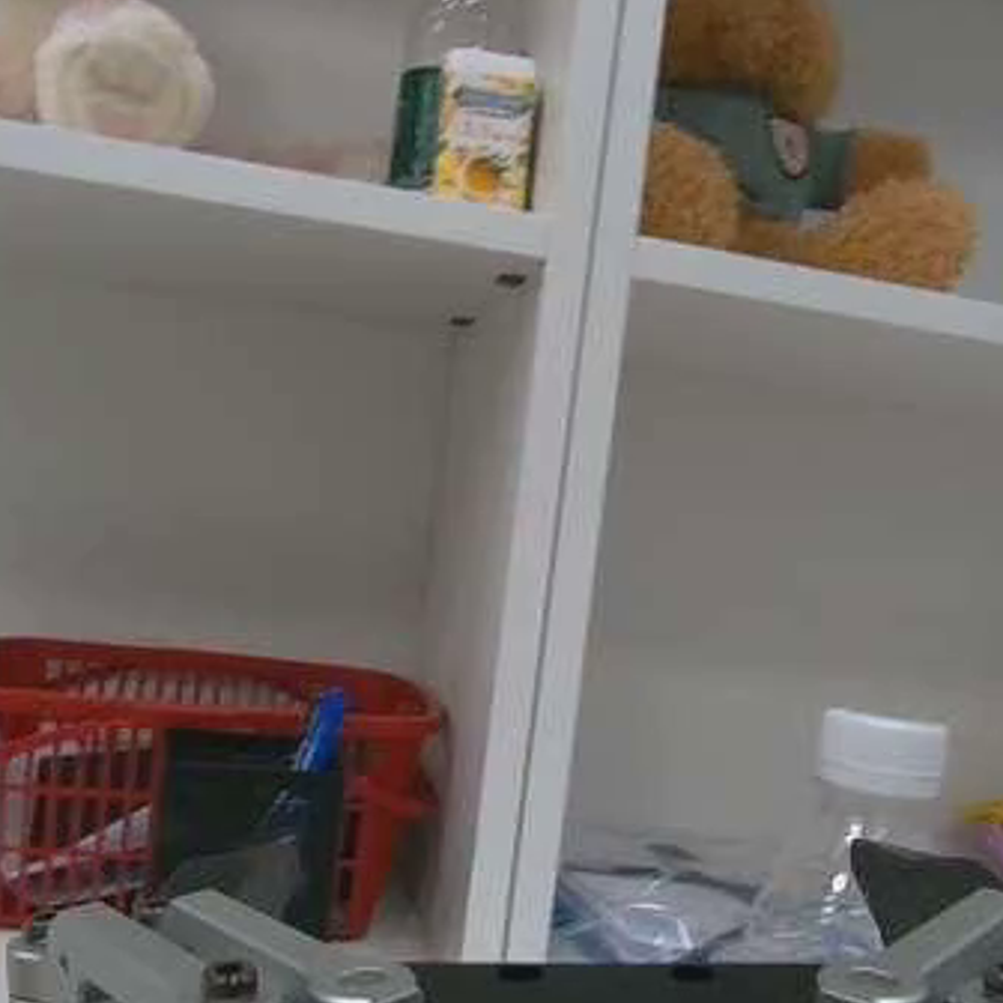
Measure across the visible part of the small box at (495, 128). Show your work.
Physical span ≈ 4.1 cm
Edge pixels: (440, 122), (532, 132)
Apparent span = sqrt((532 - 440)^2 + (132 - 122)^2) = 93 px
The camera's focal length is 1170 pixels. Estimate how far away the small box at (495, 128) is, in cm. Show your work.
Distance = focal length * physical span / apparent span = 1170 * 4.1 / 93 = 51.6 cm
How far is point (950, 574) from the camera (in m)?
0.806
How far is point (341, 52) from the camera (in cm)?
68.9
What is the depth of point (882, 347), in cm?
58.0
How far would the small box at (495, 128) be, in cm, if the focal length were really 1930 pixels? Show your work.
Distance = focal length * physical span / apparent span = 1930 * 4.1 / 93 = 85.1 cm
